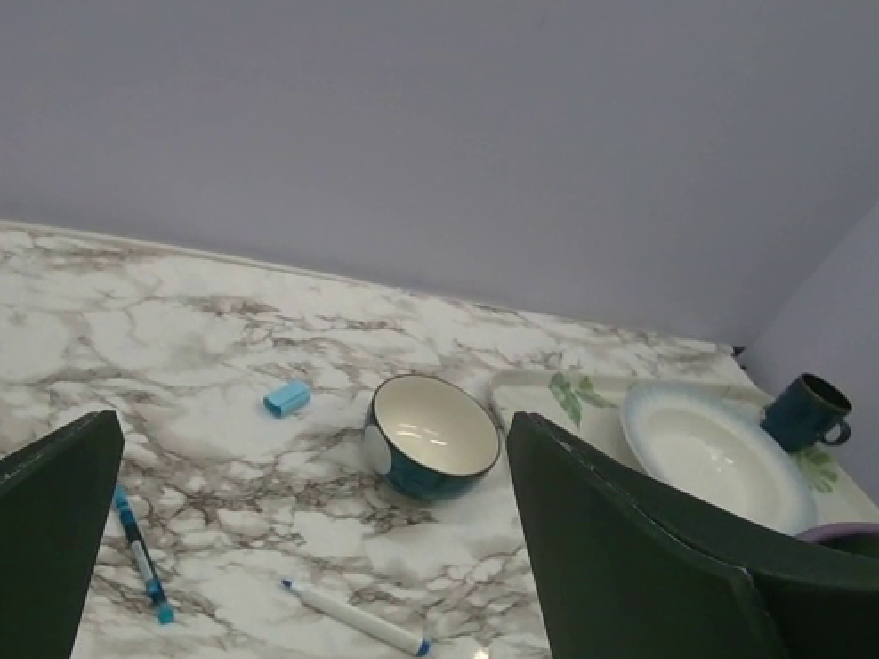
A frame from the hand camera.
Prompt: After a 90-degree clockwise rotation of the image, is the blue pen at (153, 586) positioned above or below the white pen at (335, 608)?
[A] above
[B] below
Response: A

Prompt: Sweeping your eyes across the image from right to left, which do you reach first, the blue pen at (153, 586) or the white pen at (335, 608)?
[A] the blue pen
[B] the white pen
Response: B

